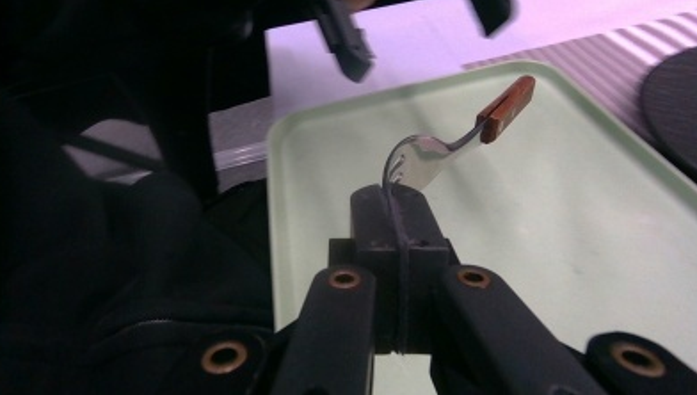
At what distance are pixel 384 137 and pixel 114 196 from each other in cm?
21.9

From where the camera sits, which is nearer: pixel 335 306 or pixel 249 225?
pixel 335 306

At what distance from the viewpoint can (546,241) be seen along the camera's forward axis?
240 millimetres

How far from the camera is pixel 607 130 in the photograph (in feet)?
0.956

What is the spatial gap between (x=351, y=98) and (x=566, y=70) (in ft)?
0.670

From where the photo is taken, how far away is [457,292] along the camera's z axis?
6.9 centimetres

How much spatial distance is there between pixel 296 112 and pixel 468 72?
0.166 meters

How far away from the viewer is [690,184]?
0.239 m

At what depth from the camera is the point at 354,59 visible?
0.626 ft

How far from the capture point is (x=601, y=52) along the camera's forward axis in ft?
1.218

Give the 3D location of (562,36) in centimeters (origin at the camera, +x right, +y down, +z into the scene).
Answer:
(22.5, -16.9, 40.1)

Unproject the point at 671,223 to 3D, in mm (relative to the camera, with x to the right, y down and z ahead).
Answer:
(197, 16, 234)

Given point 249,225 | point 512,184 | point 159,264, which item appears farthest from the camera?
point 249,225

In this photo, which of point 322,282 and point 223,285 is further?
point 223,285

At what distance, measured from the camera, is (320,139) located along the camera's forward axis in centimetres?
34.4

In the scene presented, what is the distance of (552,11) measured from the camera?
43.8cm

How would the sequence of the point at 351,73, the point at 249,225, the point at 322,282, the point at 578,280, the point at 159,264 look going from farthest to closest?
the point at 249,225 > the point at 159,264 > the point at 578,280 > the point at 351,73 > the point at 322,282

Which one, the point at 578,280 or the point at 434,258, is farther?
the point at 578,280

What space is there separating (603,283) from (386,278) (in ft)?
0.635

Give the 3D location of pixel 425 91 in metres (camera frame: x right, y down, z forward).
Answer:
(0.073, -0.100, 0.364)

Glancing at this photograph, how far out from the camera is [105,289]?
244mm

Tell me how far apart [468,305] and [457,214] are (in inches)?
8.16

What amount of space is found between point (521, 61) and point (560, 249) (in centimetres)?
20.4
